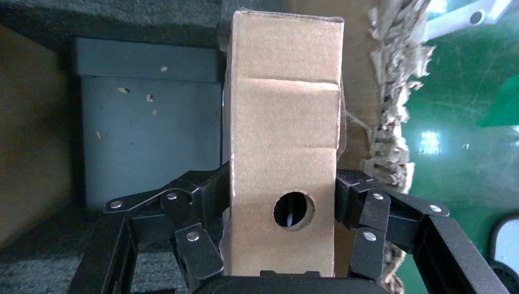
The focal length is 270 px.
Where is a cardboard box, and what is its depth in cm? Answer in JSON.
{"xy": [281, 116], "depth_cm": 12.5}
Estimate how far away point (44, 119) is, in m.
0.312
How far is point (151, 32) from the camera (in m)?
0.272
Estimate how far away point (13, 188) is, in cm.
27.2
